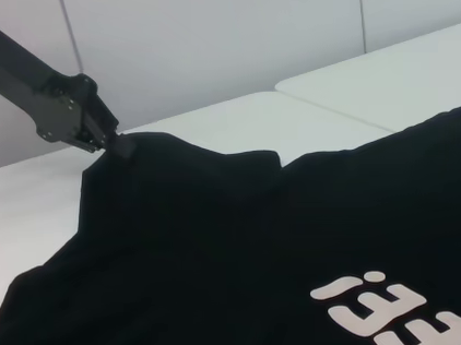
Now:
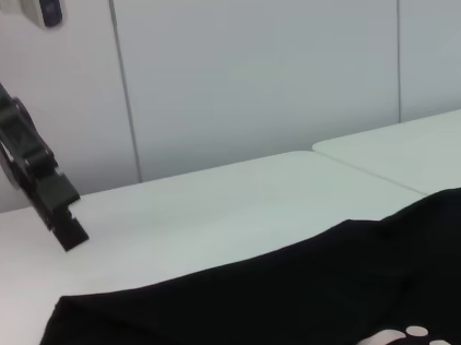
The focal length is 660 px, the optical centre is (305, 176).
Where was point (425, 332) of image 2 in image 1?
[382, 277]
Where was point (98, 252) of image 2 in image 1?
[55, 215]
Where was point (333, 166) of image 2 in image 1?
[296, 105]
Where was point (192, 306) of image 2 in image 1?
[149, 266]
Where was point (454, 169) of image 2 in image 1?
[419, 100]
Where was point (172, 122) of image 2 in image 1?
[126, 71]
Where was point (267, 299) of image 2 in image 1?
[224, 254]
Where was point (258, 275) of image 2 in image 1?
[216, 229]
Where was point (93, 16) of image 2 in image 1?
out of view
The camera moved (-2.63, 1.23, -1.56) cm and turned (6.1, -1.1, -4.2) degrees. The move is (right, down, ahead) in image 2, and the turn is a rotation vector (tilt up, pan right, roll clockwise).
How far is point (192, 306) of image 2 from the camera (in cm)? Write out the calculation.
In image 1: (149, 266)
Lens distortion: small
Corrected for the turn = (149, 266) rotated by (-6.1, 1.1, 4.2) degrees = (151, 327)
Disparity in x = 151 - 192 = -41 px
Pixels from centre = 151 - 305 = -154 px
Depth = (focal length × move right - pixels from centre × move ahead) / disparity = (660 × (-2.63) - (-154) × (-1.56)) / (-41) = (-1735.8 - 240.24) / (-41) = -1976.04 / (-41) = 48.2 cm
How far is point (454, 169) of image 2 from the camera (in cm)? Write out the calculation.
In image 1: (419, 100)
Lens distortion: small
Corrected for the turn = (419, 100) rotated by (-6.1, 1.1, 4.2) degrees = (434, 179)
Disparity in x = 434 - 454 = -20 px
Pixels from centre = 434 - 305 = 129 px
Depth = (focal length × move right - pixels from centre × move ahead) / disparity = (660 × (-2.63) - 129 × (-1.56)) / (-20) = (-1735.8 - (-201.24)) / (-20) = -1534.56 / (-20) = 76.7 cm
